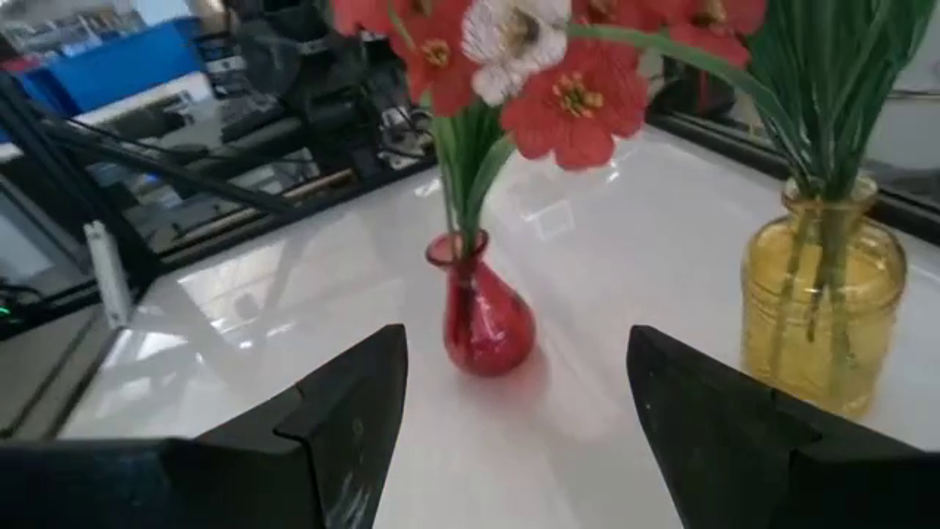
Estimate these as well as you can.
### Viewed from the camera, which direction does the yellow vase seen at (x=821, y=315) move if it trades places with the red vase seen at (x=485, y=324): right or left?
Left

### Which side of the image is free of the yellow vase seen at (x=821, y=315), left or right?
Left

